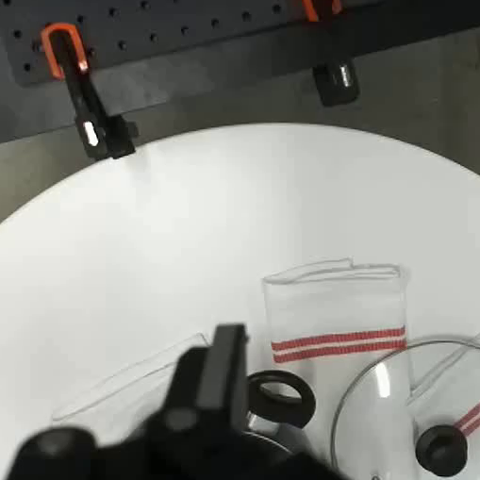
Q: i need the depth for the black knob at x=441, y=448
Roughly is fine. Tell me briefly.
A: The camera is separated from the black knob at x=441, y=448 by 78 centimeters.
Q: Looking at the black knob at x=441, y=448, how wide is it? Roughly is fine. Tell me briefly.
A: In reality, the black knob at x=441, y=448 is 6 centimeters wide.
